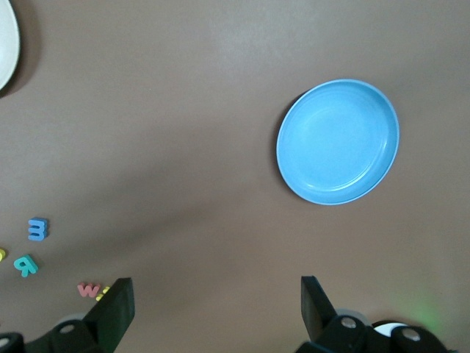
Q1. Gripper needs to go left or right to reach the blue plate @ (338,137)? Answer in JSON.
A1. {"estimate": "right"}

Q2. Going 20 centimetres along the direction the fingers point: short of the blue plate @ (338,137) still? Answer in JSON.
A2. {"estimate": true}

